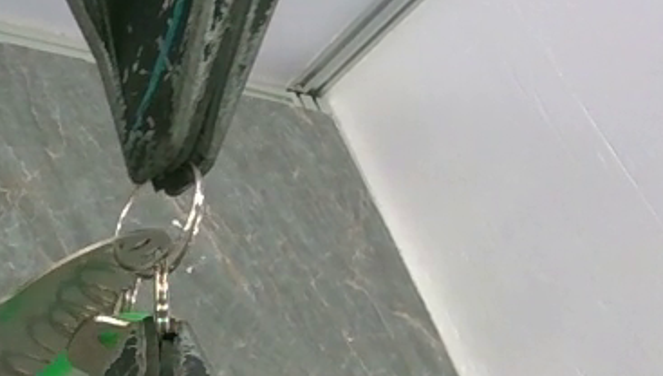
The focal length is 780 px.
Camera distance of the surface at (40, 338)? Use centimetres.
approximately 15.1 centimetres
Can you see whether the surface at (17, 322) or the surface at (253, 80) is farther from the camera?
the surface at (253, 80)
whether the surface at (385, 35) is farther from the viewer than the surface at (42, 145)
yes
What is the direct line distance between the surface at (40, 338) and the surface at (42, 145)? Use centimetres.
approximately 50.5 centimetres
